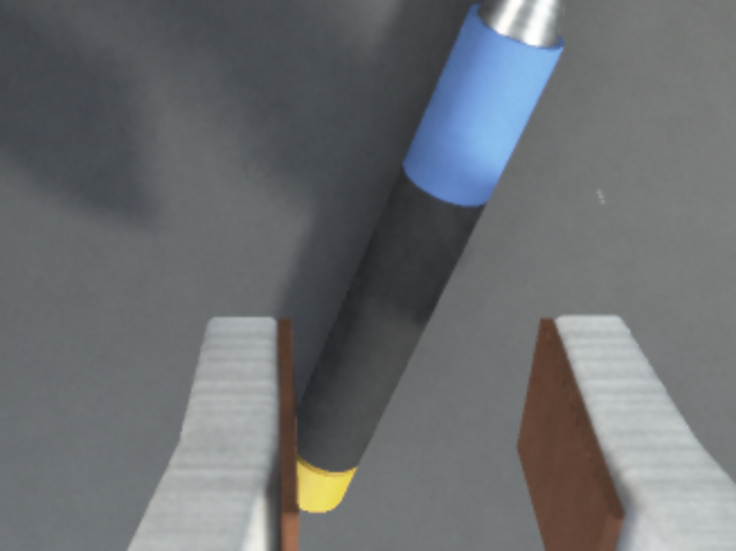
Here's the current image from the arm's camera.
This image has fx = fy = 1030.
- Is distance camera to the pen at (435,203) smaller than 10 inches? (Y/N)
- Y
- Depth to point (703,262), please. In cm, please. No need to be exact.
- Approximately 13 centimeters.
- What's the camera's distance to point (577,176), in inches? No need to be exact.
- Around 5 inches.
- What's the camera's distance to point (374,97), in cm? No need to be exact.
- The depth is 12 centimeters.
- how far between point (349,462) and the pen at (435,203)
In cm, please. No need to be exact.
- Best guess: 4 centimeters.
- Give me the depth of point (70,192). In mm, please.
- That's 135 millimeters.
